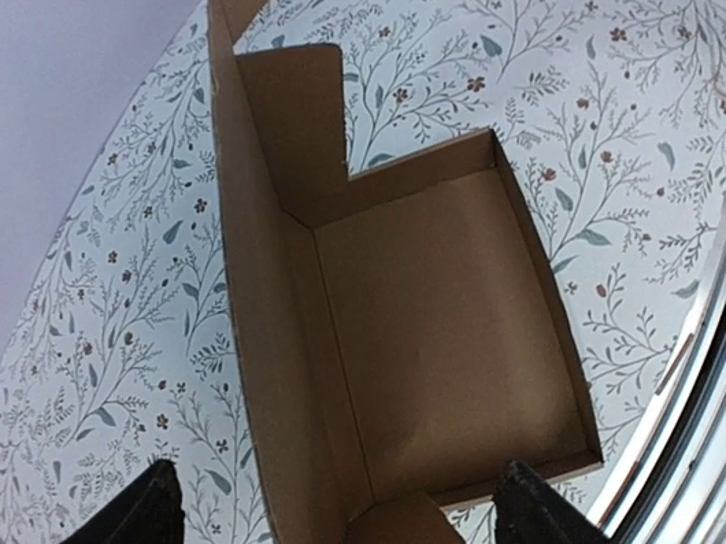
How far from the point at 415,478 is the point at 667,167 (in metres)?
0.339

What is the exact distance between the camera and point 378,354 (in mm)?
386

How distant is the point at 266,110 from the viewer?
0.862ft

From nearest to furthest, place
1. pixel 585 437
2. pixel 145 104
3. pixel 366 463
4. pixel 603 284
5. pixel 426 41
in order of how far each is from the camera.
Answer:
pixel 585 437 → pixel 603 284 → pixel 366 463 → pixel 426 41 → pixel 145 104

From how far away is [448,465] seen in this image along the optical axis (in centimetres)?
34.8

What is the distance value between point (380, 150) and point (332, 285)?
0.448 ft

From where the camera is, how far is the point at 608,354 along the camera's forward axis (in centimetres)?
33.1

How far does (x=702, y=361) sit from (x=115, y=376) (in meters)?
0.587

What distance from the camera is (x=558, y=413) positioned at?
1.090ft

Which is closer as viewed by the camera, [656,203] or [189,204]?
[656,203]

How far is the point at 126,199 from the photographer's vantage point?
52.9cm

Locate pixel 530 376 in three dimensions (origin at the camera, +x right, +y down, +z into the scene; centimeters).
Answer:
(13.1, 8.2, 34.5)

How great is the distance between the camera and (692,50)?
352 mm

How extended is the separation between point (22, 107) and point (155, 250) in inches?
10.12

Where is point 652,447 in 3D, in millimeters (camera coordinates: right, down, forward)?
(238, 146, 317)

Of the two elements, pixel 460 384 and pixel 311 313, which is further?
pixel 311 313

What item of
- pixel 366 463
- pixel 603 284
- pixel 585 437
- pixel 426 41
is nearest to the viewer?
pixel 585 437

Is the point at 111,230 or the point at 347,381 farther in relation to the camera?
the point at 111,230

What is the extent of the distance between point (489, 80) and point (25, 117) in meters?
0.542

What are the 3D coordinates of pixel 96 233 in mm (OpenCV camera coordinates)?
(-343, -47, 534)

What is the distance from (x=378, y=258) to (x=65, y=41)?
1.543 feet

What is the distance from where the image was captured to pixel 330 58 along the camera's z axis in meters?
0.237

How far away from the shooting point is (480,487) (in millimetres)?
330
